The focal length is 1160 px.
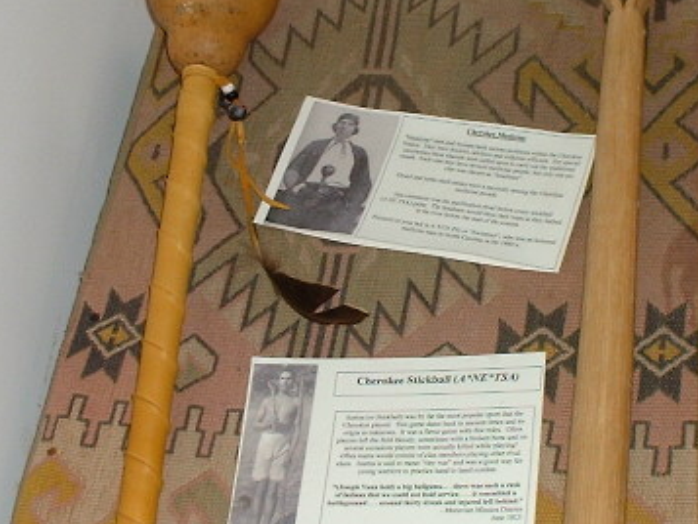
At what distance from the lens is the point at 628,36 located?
2.99 ft

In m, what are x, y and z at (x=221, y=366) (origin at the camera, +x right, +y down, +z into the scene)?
(-0.10, 0.08, 0.90)

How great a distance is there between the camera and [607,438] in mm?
751

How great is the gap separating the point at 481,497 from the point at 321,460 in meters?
0.12

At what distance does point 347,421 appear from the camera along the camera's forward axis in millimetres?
841

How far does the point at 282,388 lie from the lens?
0.87 metres

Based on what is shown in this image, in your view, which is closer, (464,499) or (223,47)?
(464,499)

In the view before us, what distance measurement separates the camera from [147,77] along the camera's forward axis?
107cm

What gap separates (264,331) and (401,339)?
0.11 meters

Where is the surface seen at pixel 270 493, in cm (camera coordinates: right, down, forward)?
(-5, 16, 83)

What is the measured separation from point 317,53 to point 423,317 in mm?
295

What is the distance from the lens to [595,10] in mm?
972

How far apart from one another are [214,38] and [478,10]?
9.0 inches

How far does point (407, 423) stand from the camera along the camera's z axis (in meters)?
0.83

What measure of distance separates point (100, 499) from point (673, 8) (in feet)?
1.97

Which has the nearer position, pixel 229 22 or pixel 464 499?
pixel 464 499

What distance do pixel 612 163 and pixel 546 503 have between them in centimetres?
26

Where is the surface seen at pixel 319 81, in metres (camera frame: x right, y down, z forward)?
(-0.03, -0.16, 1.02)

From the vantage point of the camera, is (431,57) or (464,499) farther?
(431,57)

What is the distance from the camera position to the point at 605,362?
30.6 inches

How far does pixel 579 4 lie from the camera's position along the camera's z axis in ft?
3.22
